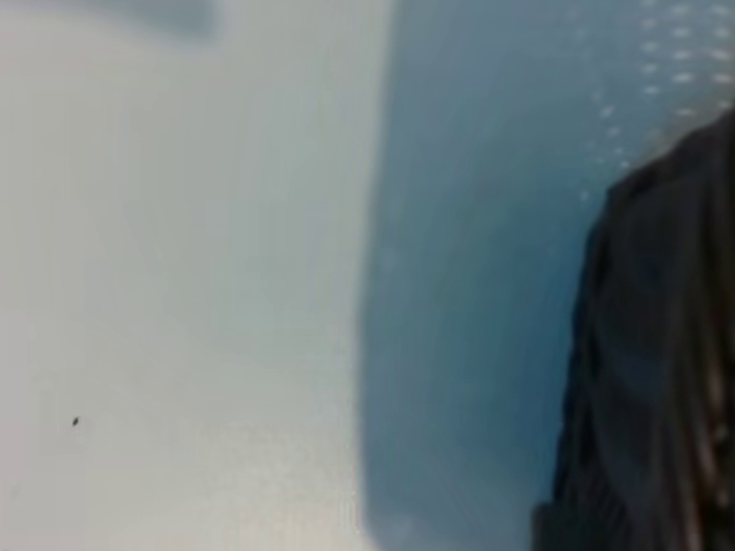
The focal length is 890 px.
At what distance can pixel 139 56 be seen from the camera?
0.574ft

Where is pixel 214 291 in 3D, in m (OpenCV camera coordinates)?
(-0.032, 0.003, 0.189)

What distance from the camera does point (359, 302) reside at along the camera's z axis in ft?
0.648

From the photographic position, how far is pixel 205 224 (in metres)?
0.185

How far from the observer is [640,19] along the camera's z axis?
0.197 metres

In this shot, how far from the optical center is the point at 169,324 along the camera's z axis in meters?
0.188

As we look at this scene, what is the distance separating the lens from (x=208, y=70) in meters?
0.179

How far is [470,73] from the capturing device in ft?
0.628

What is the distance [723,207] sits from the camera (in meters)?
0.124

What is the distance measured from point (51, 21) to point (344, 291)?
7.8 centimetres

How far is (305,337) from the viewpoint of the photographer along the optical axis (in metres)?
0.196

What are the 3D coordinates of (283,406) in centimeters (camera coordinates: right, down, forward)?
(-1.8, 2.9, 19.9)

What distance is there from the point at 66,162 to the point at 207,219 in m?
0.028

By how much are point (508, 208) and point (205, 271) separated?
6.8cm

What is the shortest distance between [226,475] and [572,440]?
0.079 meters

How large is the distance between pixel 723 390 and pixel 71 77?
12.8 centimetres

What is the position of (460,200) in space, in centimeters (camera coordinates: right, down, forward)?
(2.1, -1.7, 19.7)

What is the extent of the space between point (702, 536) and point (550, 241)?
9.0cm
